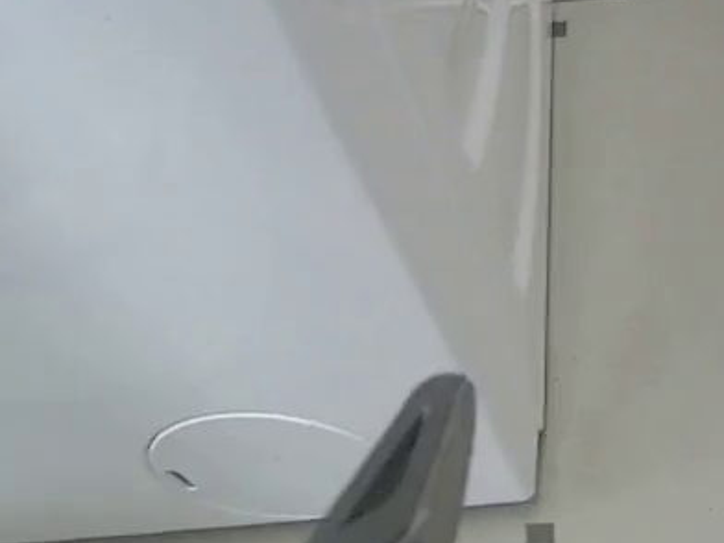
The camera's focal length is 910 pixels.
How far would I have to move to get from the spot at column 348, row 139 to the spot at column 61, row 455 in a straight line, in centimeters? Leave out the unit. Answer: 25.7
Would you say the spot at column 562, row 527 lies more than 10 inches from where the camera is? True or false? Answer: True
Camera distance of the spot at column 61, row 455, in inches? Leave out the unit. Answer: 18.4
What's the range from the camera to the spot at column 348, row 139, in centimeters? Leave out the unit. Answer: 28.4
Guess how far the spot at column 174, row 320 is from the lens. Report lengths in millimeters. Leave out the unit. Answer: 367
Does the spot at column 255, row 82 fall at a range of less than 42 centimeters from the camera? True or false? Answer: True
